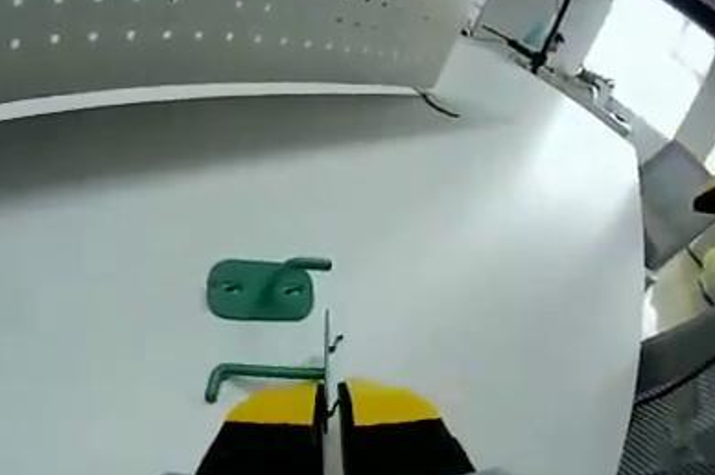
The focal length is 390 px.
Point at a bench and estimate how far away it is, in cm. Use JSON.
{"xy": [10, 295], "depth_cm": 11.1}
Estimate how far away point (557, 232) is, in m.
0.31
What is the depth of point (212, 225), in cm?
18.3
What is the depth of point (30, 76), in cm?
18.1
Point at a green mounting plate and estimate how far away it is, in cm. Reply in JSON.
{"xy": [266, 286], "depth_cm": 15.4}
